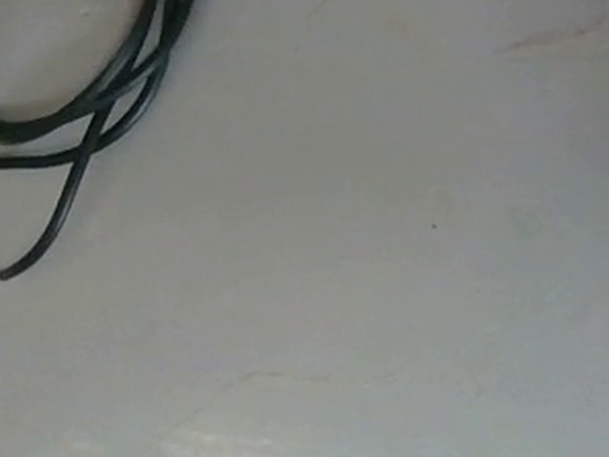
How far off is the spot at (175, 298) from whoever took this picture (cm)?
About 19.3cm.
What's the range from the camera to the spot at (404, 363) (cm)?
About 17.5cm.
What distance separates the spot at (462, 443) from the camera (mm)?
About 172mm.
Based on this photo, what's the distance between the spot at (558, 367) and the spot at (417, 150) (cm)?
About 5.2cm.
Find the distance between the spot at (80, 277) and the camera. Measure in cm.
About 20.2cm.
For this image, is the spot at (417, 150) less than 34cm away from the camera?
Yep.
